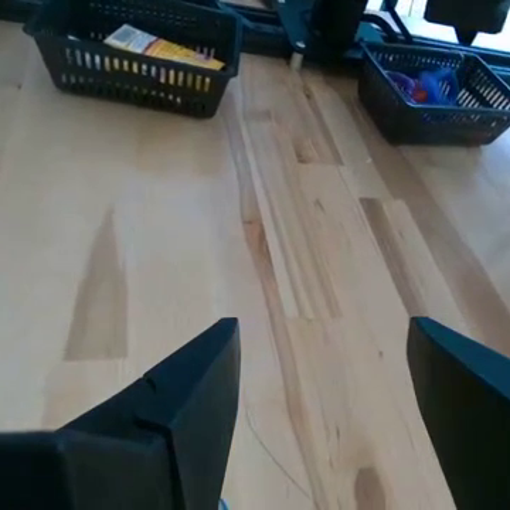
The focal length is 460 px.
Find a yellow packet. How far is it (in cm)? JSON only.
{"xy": [143, 40], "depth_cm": 39.9}
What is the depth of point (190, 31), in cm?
43.6
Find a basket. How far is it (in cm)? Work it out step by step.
Location: (92, 70)
Edges: (24, 27), (237, 69)
Span in pixels = √((237 - 24)² + (69 - 27)²) = 217 px
Real span ≈ 15.7 cm
Depth = focal length × real span / span in pixels = 460 × 15.7 / 217 = 33.3 cm
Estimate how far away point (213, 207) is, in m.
0.335
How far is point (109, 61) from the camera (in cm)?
35.3
